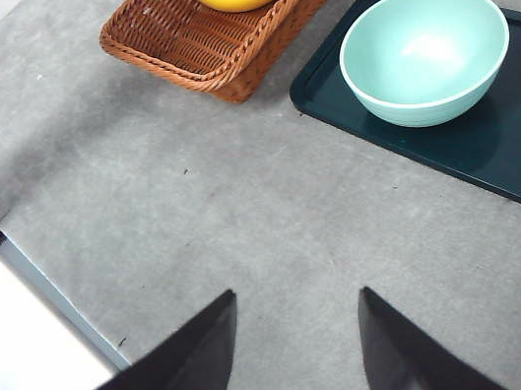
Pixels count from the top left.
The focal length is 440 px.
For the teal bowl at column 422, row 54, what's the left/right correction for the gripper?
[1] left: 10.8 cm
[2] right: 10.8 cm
2
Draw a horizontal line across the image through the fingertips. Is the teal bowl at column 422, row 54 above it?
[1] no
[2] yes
2
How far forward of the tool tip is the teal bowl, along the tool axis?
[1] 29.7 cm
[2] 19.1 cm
1
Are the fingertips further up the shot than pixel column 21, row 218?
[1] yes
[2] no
2
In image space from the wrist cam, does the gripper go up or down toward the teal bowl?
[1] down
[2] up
2
